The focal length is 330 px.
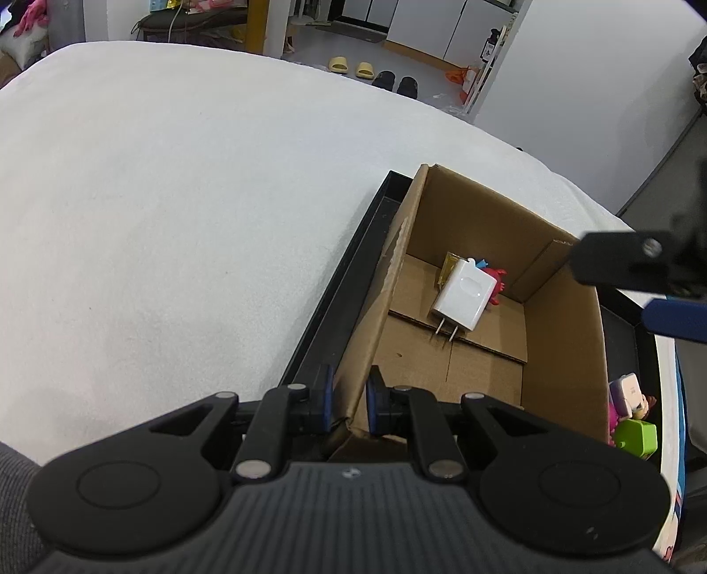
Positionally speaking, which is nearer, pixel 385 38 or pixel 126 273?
pixel 126 273

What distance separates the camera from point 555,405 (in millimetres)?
189

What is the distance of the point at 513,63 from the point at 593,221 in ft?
3.252

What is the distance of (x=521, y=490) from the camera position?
4.9cm

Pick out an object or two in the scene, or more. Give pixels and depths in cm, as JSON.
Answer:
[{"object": "cardboard box", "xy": [561, 353], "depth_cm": 20.2}]

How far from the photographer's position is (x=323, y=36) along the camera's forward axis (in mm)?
1883

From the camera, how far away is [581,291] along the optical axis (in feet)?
0.654

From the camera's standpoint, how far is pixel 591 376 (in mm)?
163

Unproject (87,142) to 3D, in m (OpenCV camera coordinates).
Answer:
(-0.349, -0.207, 0.299)

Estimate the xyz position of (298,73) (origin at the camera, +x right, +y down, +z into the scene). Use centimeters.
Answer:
(-9.1, -39.6, 48.3)

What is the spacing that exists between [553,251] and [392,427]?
21.4 centimetres

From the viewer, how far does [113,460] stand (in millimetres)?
52

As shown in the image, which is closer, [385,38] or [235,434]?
[235,434]

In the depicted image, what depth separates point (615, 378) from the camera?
0.279 m

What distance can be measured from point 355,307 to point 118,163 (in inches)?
12.41

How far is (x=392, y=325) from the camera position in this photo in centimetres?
24.3

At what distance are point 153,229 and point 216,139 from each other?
0.152 m

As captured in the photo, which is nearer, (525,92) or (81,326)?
(81,326)
